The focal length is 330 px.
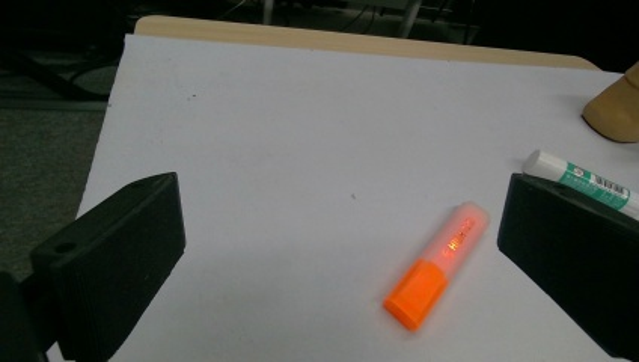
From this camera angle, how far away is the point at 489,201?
284 mm

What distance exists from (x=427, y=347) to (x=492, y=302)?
62 mm

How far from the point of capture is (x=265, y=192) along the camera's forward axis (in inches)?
9.45

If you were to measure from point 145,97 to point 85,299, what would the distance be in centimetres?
26.8

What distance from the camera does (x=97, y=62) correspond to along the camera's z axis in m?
1.29

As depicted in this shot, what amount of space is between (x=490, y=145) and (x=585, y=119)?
0.19 metres

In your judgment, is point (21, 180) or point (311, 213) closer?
point (311, 213)

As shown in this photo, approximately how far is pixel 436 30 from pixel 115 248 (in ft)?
8.34

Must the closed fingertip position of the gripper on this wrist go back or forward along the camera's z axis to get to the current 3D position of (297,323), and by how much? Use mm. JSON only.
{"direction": "forward", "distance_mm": 70}

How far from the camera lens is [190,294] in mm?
182

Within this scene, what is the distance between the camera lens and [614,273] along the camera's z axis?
0.213 ft

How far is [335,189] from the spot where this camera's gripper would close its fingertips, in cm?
14.3

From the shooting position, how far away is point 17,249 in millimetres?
802

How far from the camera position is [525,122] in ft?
1.27

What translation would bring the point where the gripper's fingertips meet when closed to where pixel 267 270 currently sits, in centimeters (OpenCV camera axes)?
(-4.2, 4.7, 8.8)

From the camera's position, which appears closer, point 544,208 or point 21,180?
point 544,208

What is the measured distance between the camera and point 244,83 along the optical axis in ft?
1.06

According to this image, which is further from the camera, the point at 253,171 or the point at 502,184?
the point at 502,184

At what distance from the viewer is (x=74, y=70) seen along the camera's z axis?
1239 millimetres

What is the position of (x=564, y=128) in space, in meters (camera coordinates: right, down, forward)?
(0.300, -0.064, 0.397)

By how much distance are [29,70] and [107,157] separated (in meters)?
1.25

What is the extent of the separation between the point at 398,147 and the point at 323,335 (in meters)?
0.18

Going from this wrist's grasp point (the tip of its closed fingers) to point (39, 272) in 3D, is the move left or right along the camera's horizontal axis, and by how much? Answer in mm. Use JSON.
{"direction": "left", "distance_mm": 54}

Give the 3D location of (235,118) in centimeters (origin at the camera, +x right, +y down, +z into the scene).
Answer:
(-7.3, -5.5, 28.5)

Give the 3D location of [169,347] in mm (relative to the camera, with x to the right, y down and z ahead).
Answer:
(-75, 84, 163)

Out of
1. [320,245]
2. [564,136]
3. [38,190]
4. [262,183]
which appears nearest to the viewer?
[320,245]

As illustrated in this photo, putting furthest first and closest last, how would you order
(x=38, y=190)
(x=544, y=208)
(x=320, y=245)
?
(x=38, y=190) → (x=320, y=245) → (x=544, y=208)
